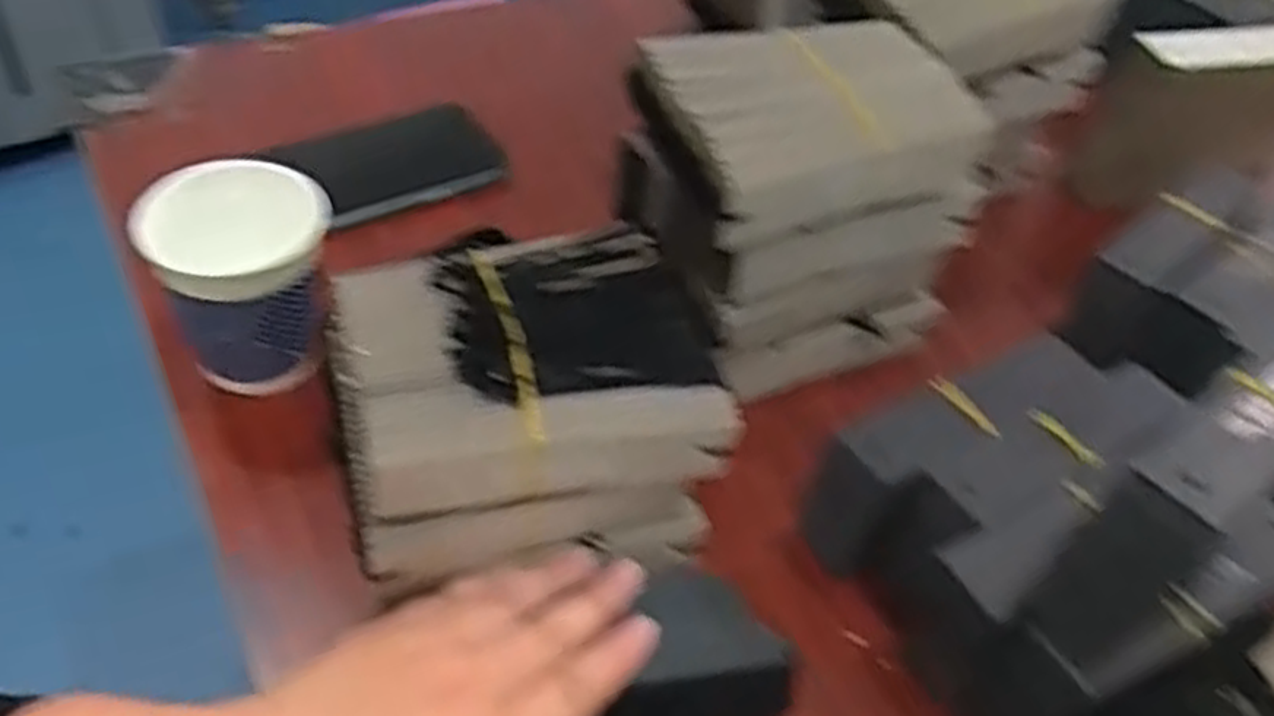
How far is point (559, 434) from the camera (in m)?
0.366
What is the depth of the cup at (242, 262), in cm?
47.5
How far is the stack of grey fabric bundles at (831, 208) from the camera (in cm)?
50.4
